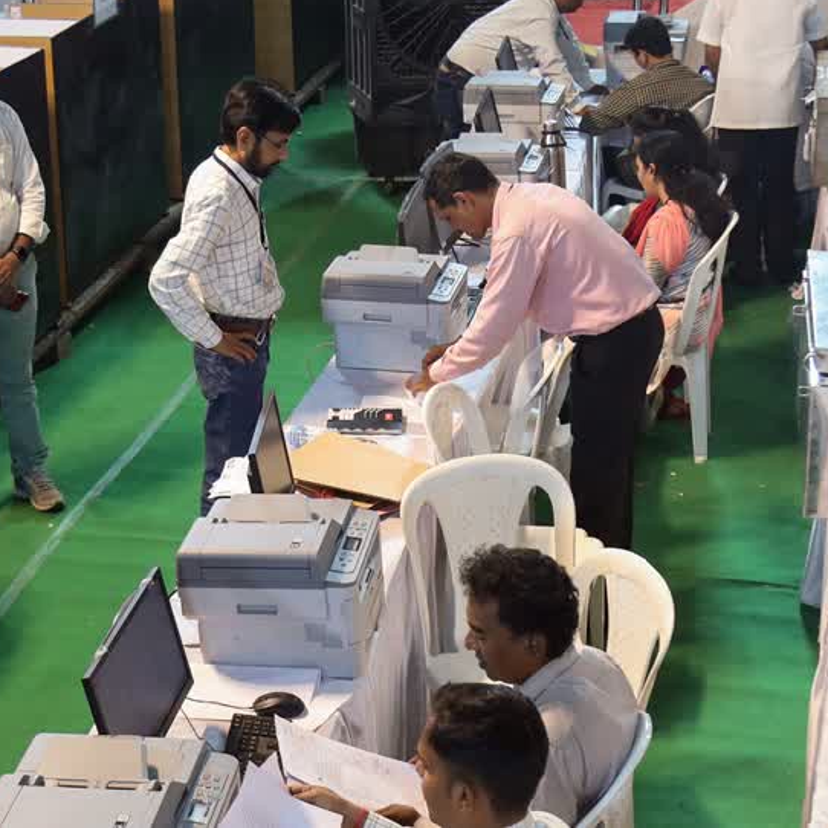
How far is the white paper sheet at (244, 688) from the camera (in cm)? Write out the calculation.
Endpoints: (192, 684), (316, 693)
Real size ≈ 25.8 cm
Size in pixels = √((316 − 192)² + (693 − 684)²) = 124 px
Focal length ≈ 1730 px
Distance from the camera = focal length × real size ÷ size in pixels = 1730 × 25.8 ÷ 124 = 360.0 cm
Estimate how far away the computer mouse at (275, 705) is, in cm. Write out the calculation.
Endpoints: (253, 701), (307, 708)
Real size ≈ 11.0 cm
Size in pixels = √((307 − 253)² + (708 − 701)²) = 54 px
Distance from the camera = focal length × real size ÷ size in pixels = 1730 × 11.0 ÷ 54 = 352.4 cm
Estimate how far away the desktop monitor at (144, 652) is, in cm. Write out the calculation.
Endpoints: (169, 596), (95, 732)
Real size ≈ 28.7 cm
Size in pixels = √((169 − 95)² + (732 − 596)²) = 155 px
Distance from the camera = focal length × real size ÷ size in pixels = 1730 × 28.7 ÷ 155 = 320.3 cm
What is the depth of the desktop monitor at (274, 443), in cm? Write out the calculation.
Endpoints: (268, 394), (286, 493)
Real size ≈ 23.7 cm
Size in pixels = √((286 − 268)² + (493 − 394)²) = 101 px
Distance from the camera = focal length × real size ÷ size in pixels = 1730 × 23.7 ÷ 101 = 406.0 cm
